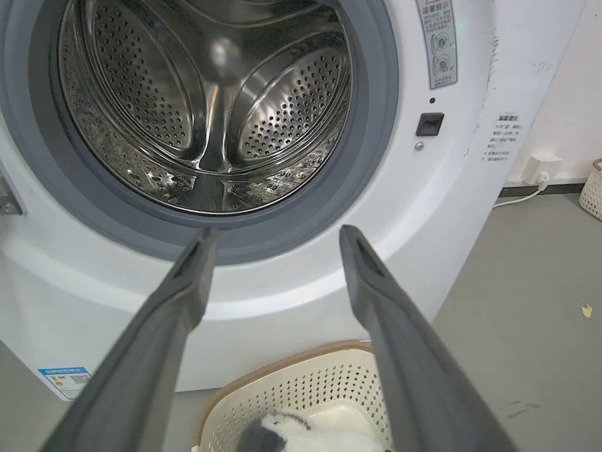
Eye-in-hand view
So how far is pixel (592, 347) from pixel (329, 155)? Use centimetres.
The Euclidean distance from pixel (592, 347) to pixel (329, 155) measures 75.3 centimetres.
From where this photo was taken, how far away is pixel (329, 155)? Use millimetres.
The z-distance from the camera to pixel (329, 155) is 363 millimetres.
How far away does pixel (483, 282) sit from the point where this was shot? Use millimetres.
Pixel (483, 282) is at a depth of 791 millimetres.
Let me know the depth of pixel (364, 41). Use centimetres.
The estimated depth of pixel (364, 41) from the camera is 24.1 centimetres.
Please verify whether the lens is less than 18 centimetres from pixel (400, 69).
no
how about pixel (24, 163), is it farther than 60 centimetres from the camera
no
